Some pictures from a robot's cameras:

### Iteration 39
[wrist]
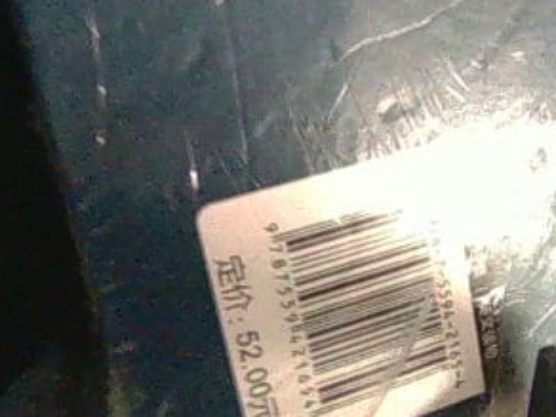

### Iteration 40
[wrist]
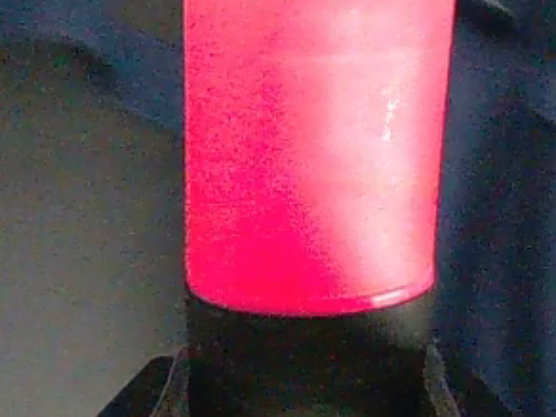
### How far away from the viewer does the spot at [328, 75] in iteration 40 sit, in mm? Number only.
71

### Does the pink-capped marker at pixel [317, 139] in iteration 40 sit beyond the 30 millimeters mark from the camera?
Yep.

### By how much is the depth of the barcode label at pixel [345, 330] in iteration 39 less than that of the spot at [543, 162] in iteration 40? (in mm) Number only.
73

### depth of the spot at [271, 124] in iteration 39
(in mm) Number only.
88

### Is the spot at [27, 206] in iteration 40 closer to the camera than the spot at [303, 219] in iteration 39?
Nope.

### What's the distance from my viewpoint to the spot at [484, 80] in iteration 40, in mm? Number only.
184

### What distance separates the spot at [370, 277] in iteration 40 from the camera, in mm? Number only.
79

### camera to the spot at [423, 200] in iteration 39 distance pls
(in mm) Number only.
96

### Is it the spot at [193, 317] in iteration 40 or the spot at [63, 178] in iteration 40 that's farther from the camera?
spot at [63, 178] in iteration 40

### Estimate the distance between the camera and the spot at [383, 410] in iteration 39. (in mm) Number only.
101

